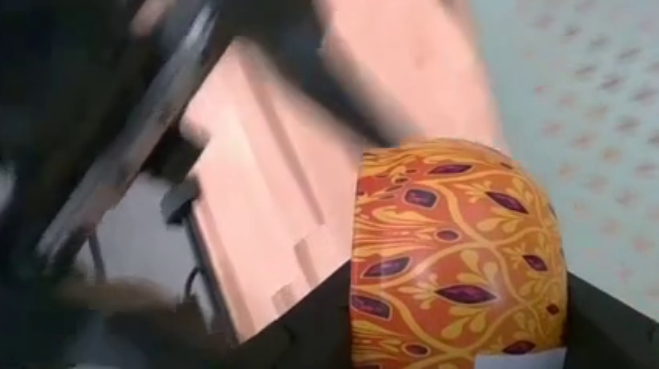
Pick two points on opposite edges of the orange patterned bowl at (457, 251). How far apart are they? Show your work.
Real span ≈ 3.5 cm
Edge pixels: (351, 298), (566, 298)
Span in pixels = 566 - 351 = 215 px
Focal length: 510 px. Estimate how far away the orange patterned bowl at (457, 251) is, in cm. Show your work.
Distance from the camera = focal length * real span / span in pixels = 510 * 3.5 / 215 = 8.3 cm
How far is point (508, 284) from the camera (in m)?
0.08
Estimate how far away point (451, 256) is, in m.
0.08
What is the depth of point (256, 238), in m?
0.47
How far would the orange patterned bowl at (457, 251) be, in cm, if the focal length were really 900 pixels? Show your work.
Distance from the camera = focal length * real span / span in pixels = 900 * 3.5 / 215 = 14.7 cm
